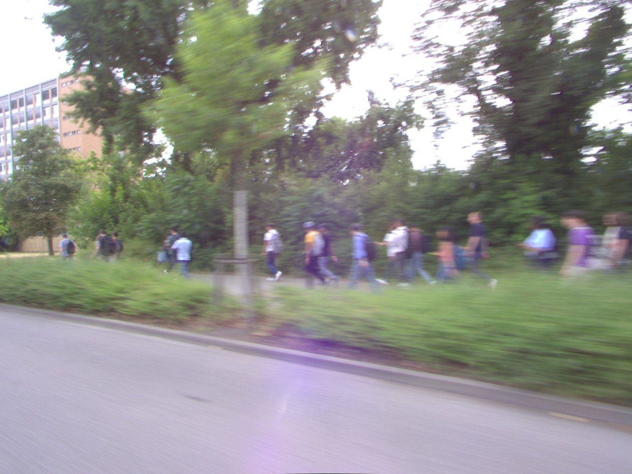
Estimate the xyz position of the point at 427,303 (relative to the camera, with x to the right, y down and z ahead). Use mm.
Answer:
(1300, 752, 4488)

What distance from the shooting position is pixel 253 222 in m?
15.6

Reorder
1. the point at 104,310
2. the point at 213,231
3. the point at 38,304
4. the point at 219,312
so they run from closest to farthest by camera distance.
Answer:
the point at 219,312, the point at 104,310, the point at 38,304, the point at 213,231

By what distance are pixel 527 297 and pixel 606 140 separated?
958 cm

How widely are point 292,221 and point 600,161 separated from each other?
11.3 meters

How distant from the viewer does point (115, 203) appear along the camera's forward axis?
26.0m

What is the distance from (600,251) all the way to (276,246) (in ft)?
26.8

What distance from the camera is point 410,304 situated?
4826mm

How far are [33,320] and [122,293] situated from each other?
196 centimetres

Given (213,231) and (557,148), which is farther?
(213,231)

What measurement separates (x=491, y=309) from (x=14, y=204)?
39787 mm

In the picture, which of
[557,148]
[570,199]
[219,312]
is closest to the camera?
[219,312]

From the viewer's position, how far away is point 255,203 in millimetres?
14612

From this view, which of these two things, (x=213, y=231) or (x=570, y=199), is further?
(x=213, y=231)

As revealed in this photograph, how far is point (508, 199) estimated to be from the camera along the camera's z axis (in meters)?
11.4

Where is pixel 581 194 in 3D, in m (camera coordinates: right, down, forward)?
(7.21, -1.11, 10.37)

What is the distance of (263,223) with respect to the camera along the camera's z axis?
14.4 meters

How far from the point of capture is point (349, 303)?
5192 mm

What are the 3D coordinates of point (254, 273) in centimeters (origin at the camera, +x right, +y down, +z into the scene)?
(-107, 62, 683)

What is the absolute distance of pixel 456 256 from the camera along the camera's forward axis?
666 cm

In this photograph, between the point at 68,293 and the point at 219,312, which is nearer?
the point at 219,312

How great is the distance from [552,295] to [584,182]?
26.8ft

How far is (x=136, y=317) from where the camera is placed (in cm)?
723
